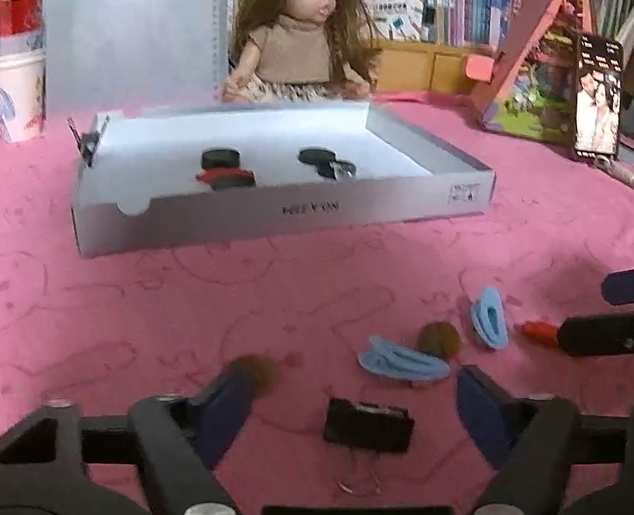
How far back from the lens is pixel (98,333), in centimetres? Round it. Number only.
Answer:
22
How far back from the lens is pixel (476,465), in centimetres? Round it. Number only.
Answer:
17
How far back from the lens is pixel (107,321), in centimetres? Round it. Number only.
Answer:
23
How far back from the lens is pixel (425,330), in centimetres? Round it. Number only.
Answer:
22
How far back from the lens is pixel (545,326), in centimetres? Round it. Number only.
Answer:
24
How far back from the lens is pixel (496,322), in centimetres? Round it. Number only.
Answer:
24
